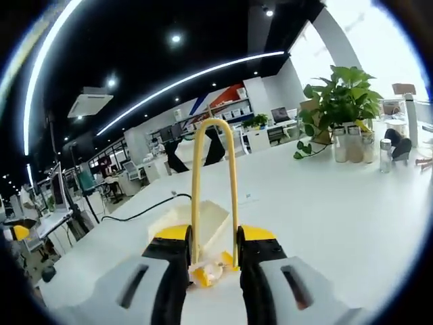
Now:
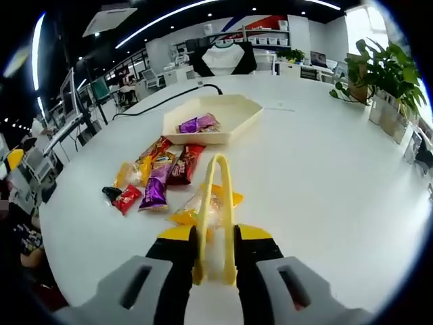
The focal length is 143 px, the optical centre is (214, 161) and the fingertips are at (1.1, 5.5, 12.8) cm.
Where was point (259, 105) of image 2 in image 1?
[226, 211]
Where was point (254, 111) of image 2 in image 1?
[223, 218]
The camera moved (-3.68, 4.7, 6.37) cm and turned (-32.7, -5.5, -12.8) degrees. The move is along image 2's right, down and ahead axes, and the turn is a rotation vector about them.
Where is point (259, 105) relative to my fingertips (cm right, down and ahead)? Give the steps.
Same point in image 1: (226, 211)
Lens distortion: too large to triangulate
Depth: about 26.2 cm
Right of the camera: about 9.1 cm
Down from the camera: about -11.3 cm
From the fingertips = (right, down, depth) - fingertips = (9.1, -11.3, 26.2) - (1.1, 5.5, 12.8) = (8.0, -16.8, 13.4) cm
Between the fingers? no
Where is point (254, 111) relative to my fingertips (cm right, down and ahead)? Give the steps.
Same point in image 1: (223, 218)
Lens distortion: too large to triangulate
Depth: about 26.7 cm
Right of the camera: about 8.1 cm
Down from the camera: about -10.1 cm
From the fingertips = (right, down, depth) - fingertips = (8.1, -10.1, 26.7) - (1.1, 5.5, 12.8) = (7.0, -15.6, 13.9) cm
Between the fingers? no
